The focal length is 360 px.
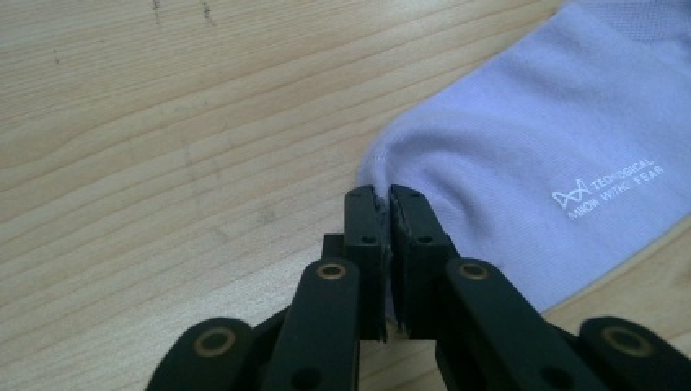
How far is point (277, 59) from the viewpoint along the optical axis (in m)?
0.144

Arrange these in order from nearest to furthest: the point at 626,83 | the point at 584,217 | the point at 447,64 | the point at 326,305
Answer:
the point at 326,305 < the point at 584,217 < the point at 626,83 < the point at 447,64

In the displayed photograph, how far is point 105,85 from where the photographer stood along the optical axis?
0.459ft

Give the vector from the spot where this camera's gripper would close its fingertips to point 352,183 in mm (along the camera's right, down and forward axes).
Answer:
(-7, -12, 7)

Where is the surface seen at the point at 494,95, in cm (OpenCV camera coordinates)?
(5.1, -3.5, 12.2)

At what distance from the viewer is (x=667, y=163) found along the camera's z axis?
0.106 m

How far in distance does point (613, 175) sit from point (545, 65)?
45 mm

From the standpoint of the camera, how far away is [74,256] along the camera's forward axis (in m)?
0.114

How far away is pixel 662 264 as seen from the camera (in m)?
0.112

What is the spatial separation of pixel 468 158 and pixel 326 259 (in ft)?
0.187

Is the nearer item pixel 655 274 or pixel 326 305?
pixel 326 305

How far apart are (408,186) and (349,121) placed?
0.042 m

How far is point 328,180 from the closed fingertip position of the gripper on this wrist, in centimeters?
2.3

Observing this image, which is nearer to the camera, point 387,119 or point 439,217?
point 439,217

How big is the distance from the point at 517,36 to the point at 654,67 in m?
0.049

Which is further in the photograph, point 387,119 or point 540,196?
point 387,119

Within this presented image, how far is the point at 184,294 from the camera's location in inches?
4.30

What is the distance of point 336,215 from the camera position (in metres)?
0.119

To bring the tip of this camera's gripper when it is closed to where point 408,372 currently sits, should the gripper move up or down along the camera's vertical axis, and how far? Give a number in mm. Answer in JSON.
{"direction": "down", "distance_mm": 43}

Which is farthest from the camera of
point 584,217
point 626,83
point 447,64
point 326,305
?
point 447,64

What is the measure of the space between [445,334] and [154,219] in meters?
0.099

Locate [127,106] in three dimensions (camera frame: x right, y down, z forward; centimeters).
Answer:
(-8.4, -3.5, 13.6)

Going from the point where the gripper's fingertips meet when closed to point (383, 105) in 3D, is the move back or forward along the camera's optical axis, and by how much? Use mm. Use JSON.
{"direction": "forward", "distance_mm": 22}

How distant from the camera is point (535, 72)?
0.402 ft

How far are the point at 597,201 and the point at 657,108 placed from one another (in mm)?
45

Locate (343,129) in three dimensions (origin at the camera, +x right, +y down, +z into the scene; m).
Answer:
(-0.001, -0.025, 0.131)

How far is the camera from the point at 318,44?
147mm
